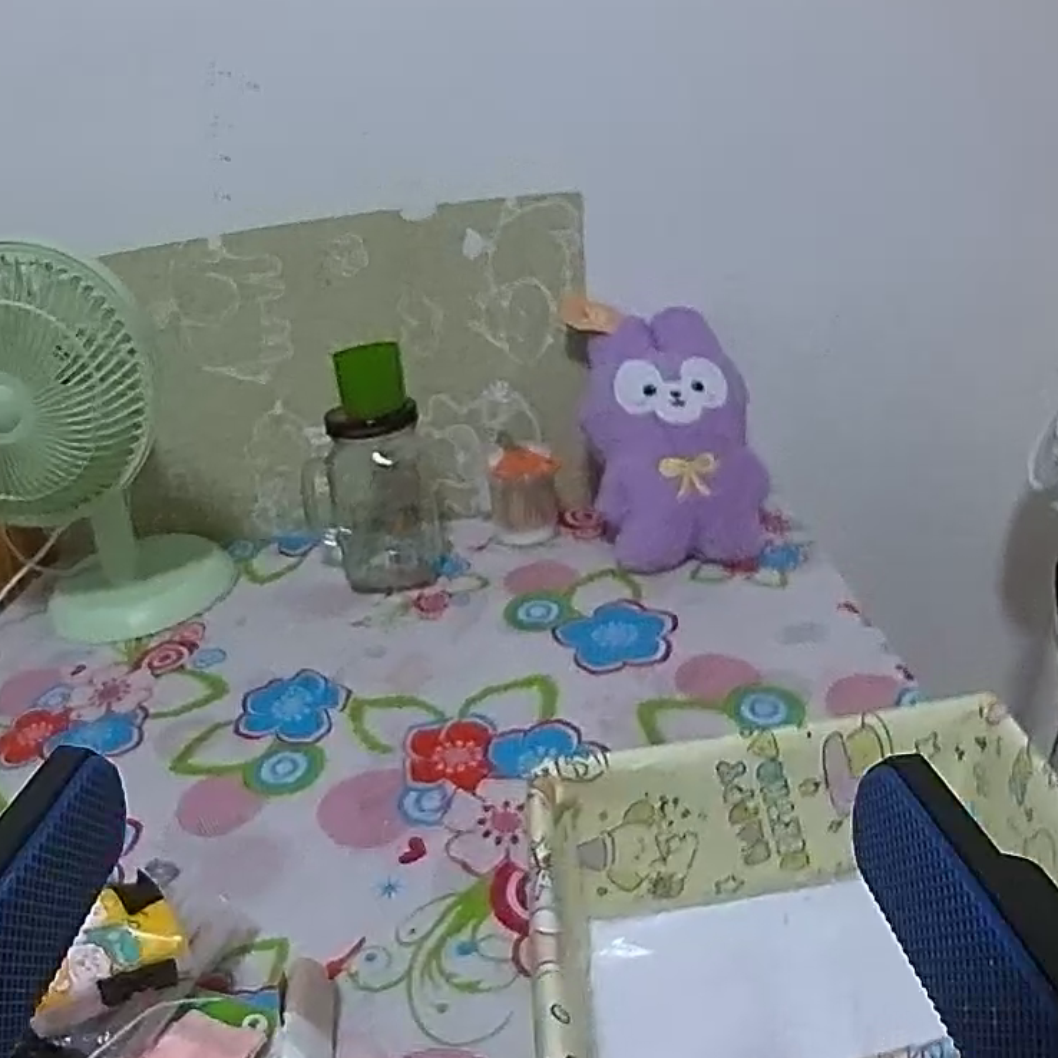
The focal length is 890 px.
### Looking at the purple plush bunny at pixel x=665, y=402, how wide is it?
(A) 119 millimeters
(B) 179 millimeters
(A)

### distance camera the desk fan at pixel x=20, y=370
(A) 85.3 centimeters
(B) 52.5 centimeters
(B)

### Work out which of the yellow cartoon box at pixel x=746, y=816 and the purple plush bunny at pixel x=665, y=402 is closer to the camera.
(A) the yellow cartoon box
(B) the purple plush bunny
(A)

